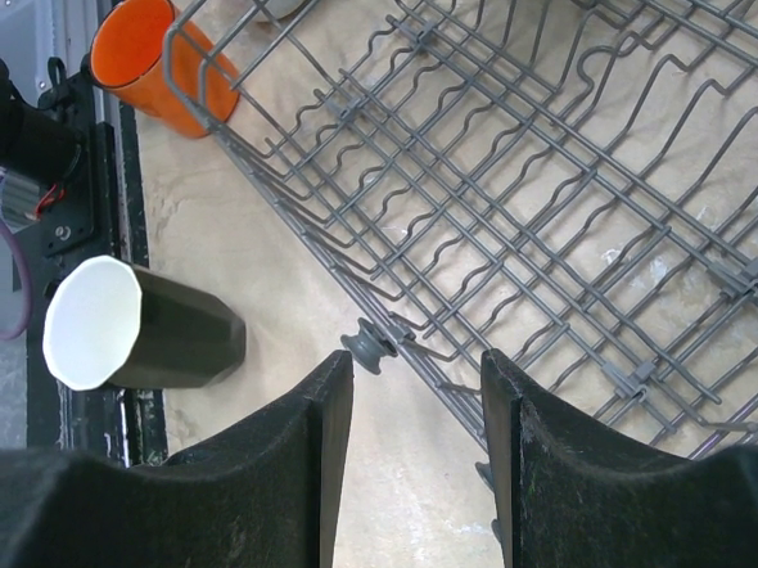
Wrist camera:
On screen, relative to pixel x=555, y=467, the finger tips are higher.
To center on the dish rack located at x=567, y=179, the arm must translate right.
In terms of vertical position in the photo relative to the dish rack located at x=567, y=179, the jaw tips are further down.
